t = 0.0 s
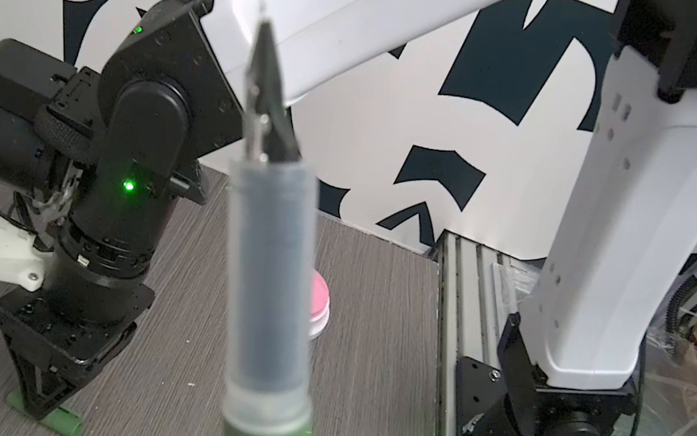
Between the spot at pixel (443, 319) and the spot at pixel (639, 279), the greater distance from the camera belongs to the spot at pixel (443, 319).
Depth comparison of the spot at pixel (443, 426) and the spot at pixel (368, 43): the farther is the spot at pixel (443, 426).
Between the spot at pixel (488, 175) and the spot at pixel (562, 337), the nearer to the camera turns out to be the spot at pixel (562, 337).
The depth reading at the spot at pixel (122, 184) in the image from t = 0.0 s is 9.5 in.
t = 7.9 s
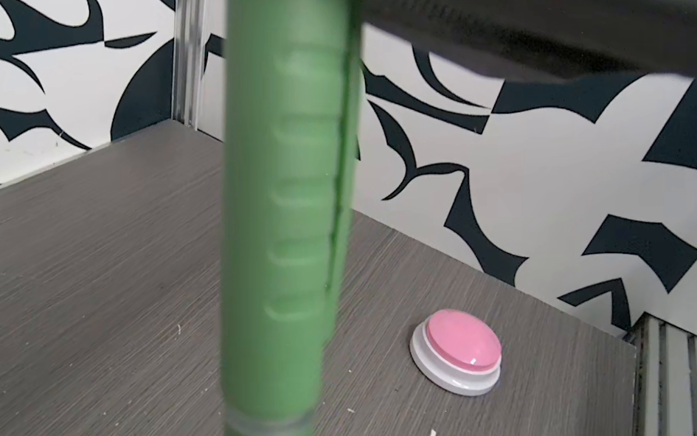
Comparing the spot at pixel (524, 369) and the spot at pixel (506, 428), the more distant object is the spot at pixel (524, 369).
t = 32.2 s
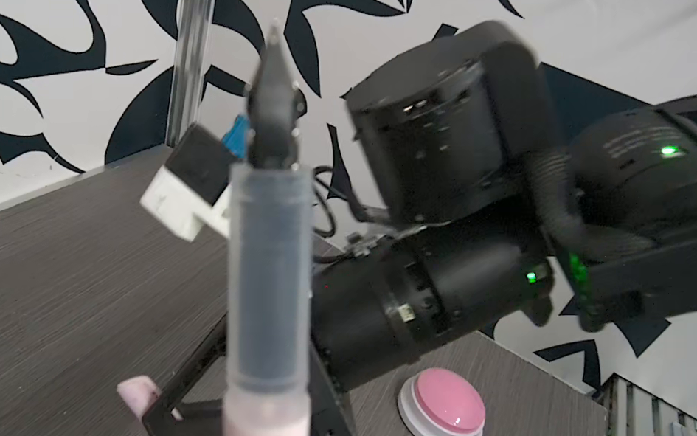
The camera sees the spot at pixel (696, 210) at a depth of 8.0 in.
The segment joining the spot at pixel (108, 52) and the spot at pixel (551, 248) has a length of 25.2 in.
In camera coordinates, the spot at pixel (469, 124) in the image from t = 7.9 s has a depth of 26.7 in.
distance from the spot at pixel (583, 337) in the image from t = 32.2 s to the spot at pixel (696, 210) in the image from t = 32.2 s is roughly 21.5 in
